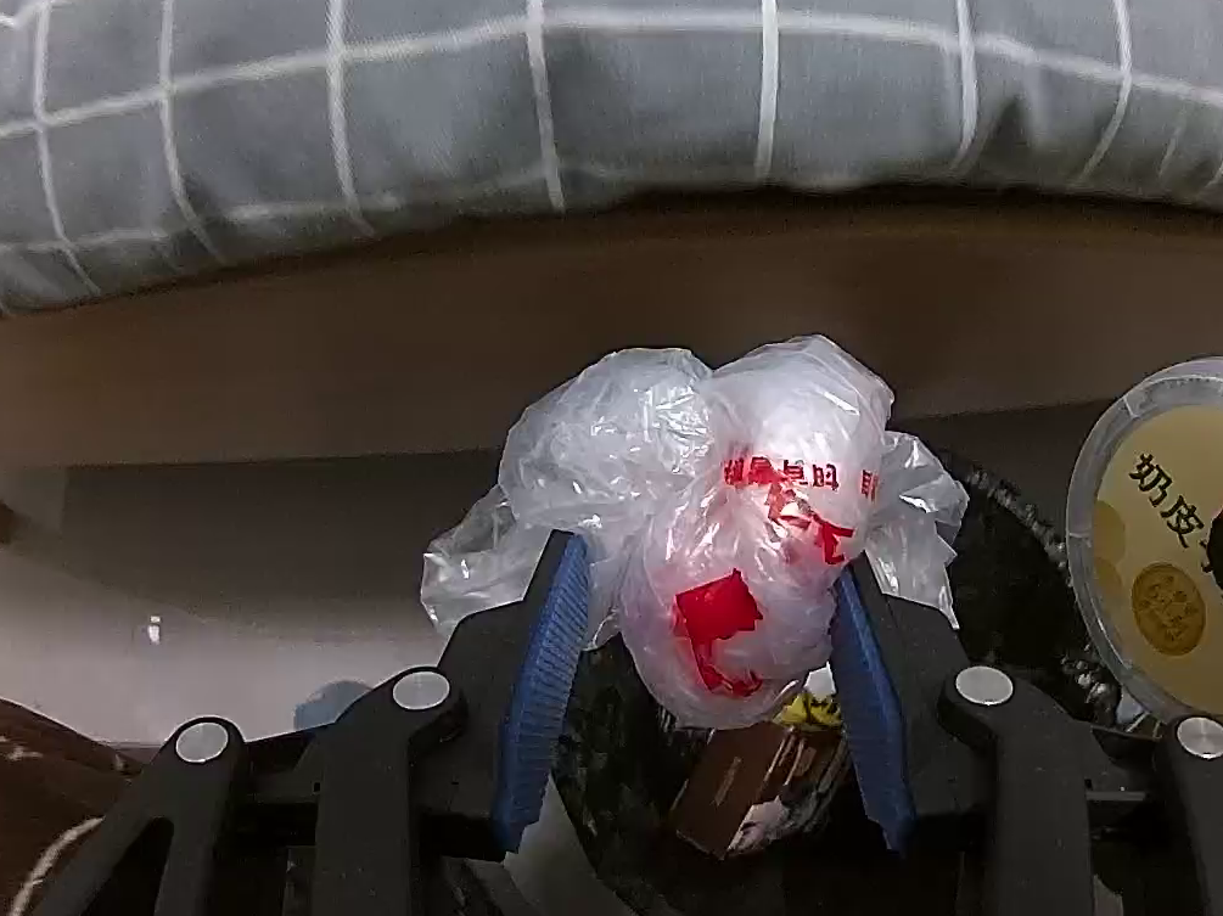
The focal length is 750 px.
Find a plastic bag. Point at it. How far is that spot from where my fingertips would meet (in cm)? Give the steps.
Where the fingertips would meet: at (696, 569), depth: about 13.1 cm
Plastic bag: at (721, 499), depth: about 9.7 cm
Ahead = object depth - fingertip depth = 9.7 - 13.1 = -3.4 cm
Right of the fingertips: about 0.3 cm
Down from the fingertips: about -1.8 cm
Total distance = sqrt(ahead^2 + right^2 + down^2) = sqrt((-3.4)^2 + 0.3^2 + (-1.8)^2) = 3.9 cm
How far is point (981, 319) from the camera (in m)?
0.289
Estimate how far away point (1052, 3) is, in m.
0.156
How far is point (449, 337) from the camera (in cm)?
26.0
